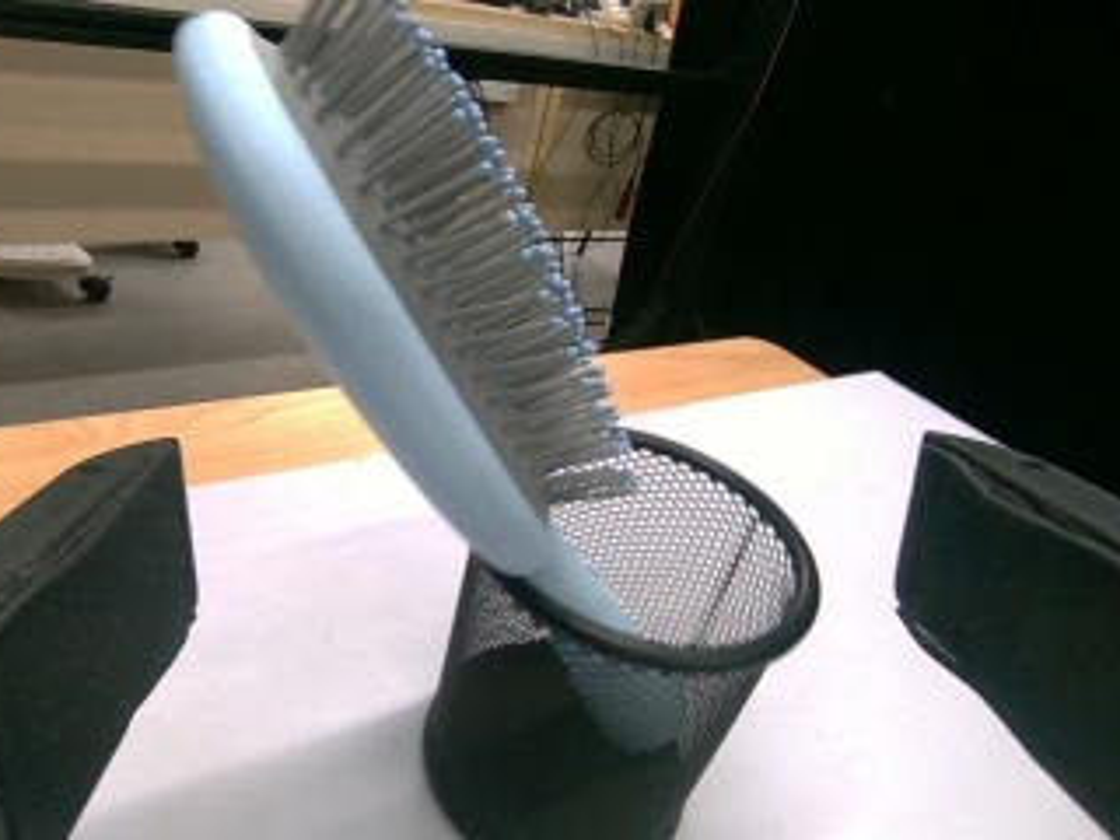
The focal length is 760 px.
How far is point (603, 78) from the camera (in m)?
1.158
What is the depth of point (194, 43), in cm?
10.1
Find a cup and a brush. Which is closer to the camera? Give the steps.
Cup: pixel (694, 551), depth ≈ 22.4 cm
Brush: pixel (365, 180), depth ≈ 10.9 cm
Compare the depths: 10.9 < 22.4
Answer: brush
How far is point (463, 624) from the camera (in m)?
0.202
